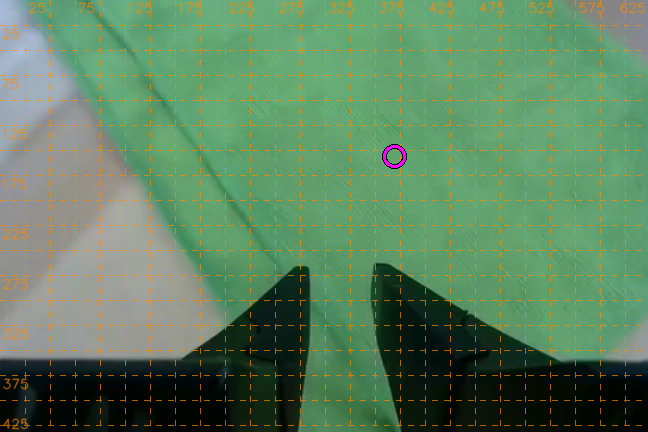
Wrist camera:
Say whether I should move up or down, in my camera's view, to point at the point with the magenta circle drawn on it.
up
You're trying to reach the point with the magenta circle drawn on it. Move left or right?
right
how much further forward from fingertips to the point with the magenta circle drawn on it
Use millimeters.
63
